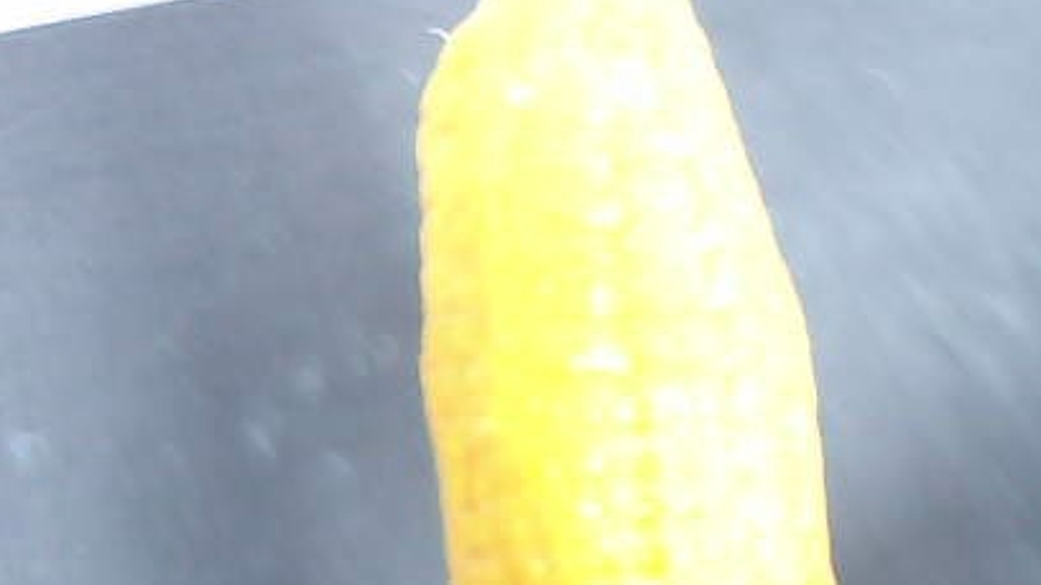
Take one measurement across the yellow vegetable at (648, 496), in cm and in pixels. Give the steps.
Actual span ≈ 3.6 cm
Edges: (445, 513), (821, 482)
Apparent span = √((821 - 445)² + (513 - 482)²) = 377 px
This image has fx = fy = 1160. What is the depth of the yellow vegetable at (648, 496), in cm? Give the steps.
Distance = focal length × actual span / apparent span = 1160 × 3.6 / 377 = 11.1 cm
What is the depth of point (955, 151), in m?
0.591
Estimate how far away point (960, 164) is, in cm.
58.8
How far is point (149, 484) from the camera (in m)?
0.443
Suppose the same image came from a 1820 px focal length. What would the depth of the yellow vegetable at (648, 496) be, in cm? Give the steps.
Distance = focal length × actual span / apparent span = 1820 × 3.6 / 377 = 17.4 cm
